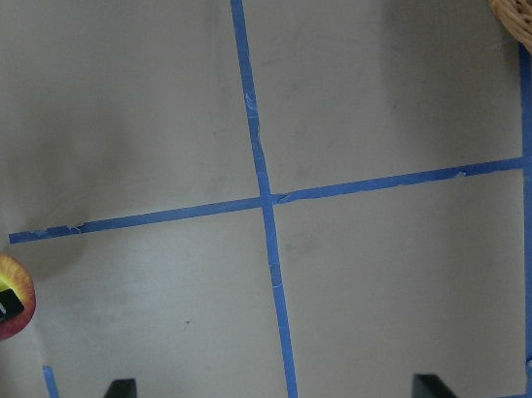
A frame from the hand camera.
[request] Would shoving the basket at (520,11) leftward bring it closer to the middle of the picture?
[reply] yes
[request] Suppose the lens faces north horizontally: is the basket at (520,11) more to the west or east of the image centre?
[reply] east
